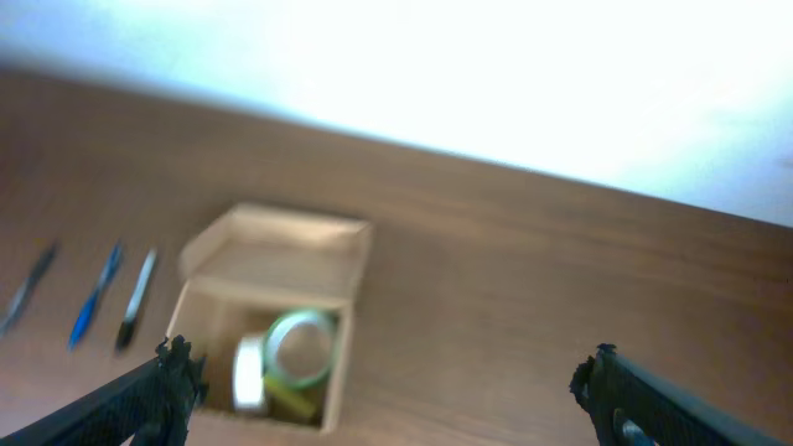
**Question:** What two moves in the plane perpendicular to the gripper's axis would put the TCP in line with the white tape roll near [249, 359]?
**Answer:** 6.3 inches left, 9.8 inches down

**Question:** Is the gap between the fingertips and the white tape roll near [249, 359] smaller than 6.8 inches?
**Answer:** no

